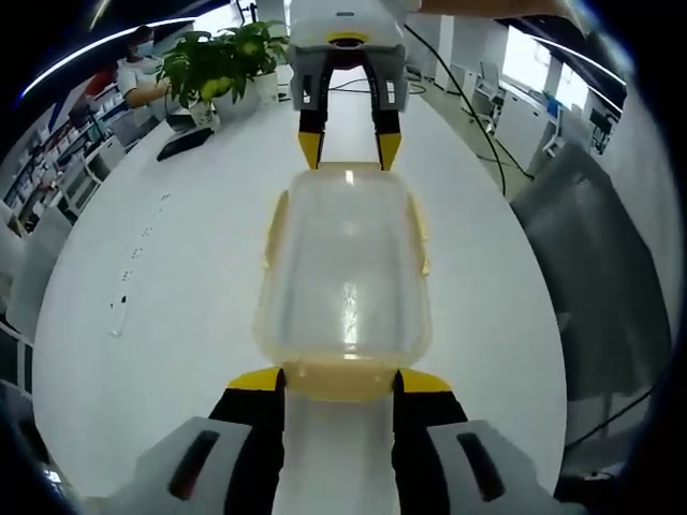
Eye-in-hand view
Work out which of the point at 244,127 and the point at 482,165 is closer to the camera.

That would be the point at 482,165.

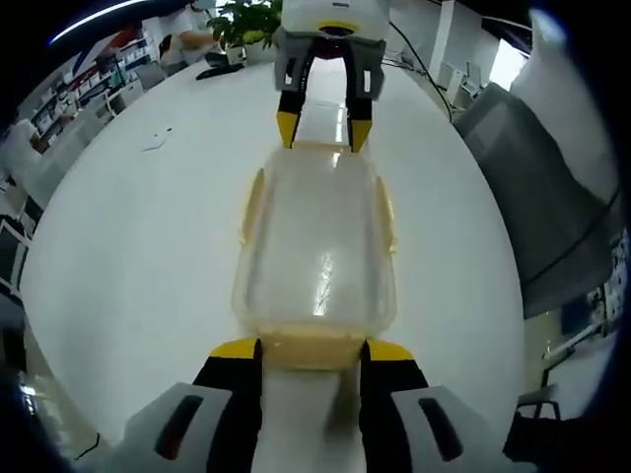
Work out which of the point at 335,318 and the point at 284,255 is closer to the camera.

That would be the point at 335,318.

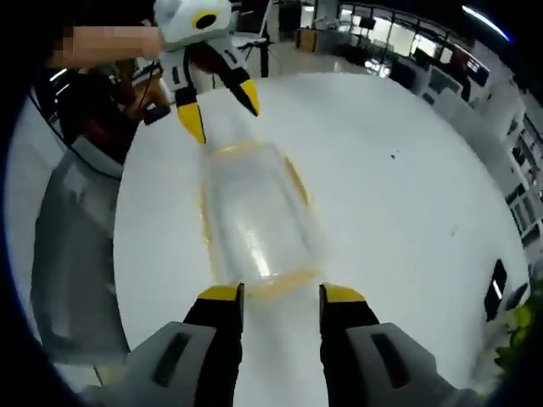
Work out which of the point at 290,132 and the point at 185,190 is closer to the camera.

That would be the point at 185,190.

